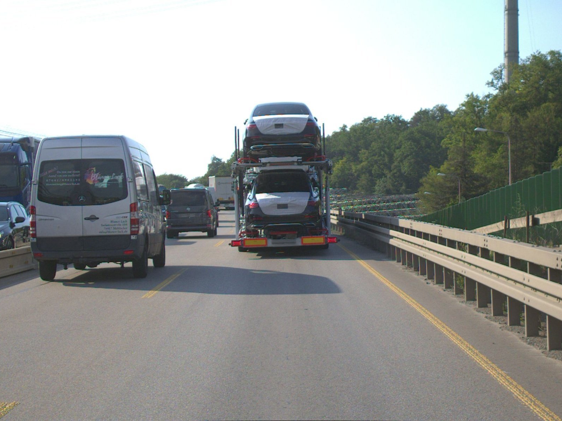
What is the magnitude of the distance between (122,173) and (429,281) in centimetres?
556

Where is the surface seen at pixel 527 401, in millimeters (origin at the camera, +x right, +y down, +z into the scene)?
(1806, 1387, 8788)

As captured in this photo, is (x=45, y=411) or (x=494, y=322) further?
(x=494, y=322)

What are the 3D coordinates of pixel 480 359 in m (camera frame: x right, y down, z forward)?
(1.81, 1.35, 10.90)

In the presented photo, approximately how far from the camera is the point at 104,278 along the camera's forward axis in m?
22.4

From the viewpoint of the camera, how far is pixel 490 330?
13.1 m

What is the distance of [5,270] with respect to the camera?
2254cm

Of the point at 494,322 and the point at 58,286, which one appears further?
the point at 58,286

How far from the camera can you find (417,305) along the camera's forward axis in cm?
1586

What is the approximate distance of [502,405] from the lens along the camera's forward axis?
8.60 m

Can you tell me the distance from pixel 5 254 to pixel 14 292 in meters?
3.10

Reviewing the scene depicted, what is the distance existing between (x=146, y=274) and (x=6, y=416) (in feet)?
44.0

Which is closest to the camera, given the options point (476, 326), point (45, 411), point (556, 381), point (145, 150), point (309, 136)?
point (45, 411)

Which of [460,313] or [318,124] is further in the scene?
[318,124]

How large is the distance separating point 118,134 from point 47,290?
3126 mm

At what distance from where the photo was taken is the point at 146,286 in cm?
2008

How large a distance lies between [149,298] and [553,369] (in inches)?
339

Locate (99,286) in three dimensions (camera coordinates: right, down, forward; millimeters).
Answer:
(-3087, 1287, 20485)

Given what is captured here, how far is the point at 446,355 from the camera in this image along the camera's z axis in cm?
1119

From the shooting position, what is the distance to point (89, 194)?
2071 centimetres

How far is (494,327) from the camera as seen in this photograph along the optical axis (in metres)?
13.4

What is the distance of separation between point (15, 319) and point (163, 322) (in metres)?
2.09

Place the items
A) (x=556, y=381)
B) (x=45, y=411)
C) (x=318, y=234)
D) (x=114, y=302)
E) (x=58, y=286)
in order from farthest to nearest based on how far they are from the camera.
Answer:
(x=318, y=234)
(x=58, y=286)
(x=114, y=302)
(x=556, y=381)
(x=45, y=411)
